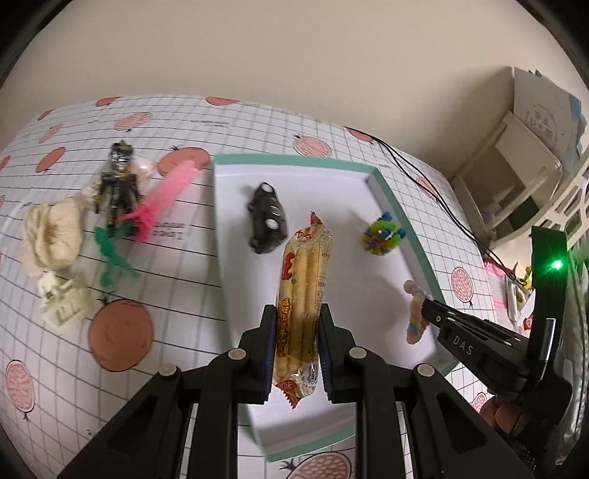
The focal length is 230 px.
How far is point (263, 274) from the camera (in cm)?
20.6
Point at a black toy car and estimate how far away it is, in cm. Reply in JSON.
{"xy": [268, 220], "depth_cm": 19.3}
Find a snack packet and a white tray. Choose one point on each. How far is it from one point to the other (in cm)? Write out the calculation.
Snack packet: at (307, 251), depth ≈ 10.7 cm
White tray: at (367, 300), depth ≈ 22.3 cm
Offset in the image plane ≈ 8.5 cm
Depth offset = 22.3 − 10.7 = 11.6 cm
Straight-line distance = √(offset in the image plane² + depth offset²) = √(8.5² + 11.6²) = 14.4 cm
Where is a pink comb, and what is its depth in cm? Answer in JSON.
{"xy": [179, 178], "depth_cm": 20.4}
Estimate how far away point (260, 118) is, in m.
0.34
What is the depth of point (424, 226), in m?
0.32
